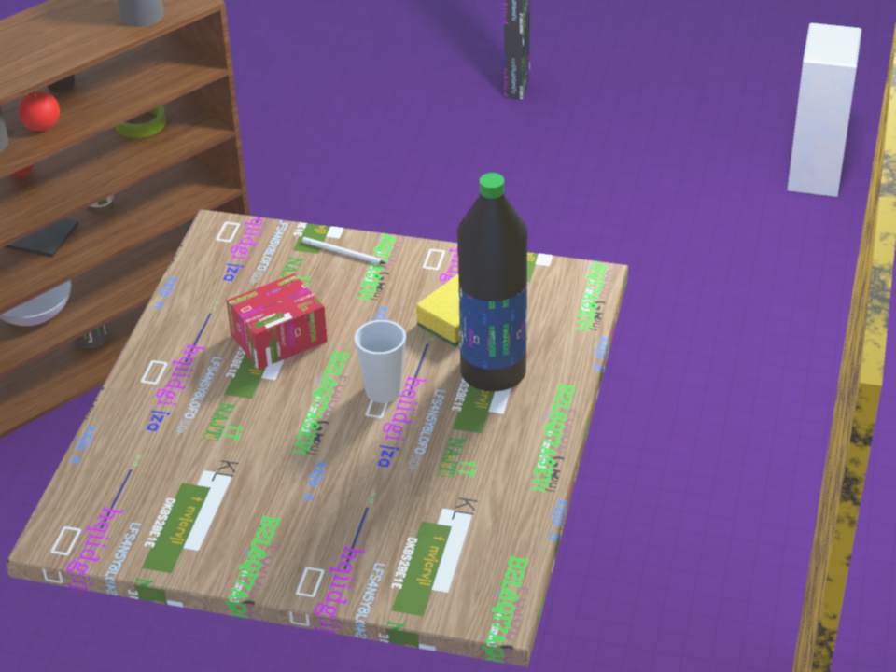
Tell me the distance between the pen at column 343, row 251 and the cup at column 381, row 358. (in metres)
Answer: ~0.33 m
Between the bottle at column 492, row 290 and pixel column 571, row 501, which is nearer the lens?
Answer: the bottle at column 492, row 290
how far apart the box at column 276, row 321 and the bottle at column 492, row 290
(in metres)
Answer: ~0.31 m
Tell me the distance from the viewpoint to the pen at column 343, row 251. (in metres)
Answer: ~2.64 m
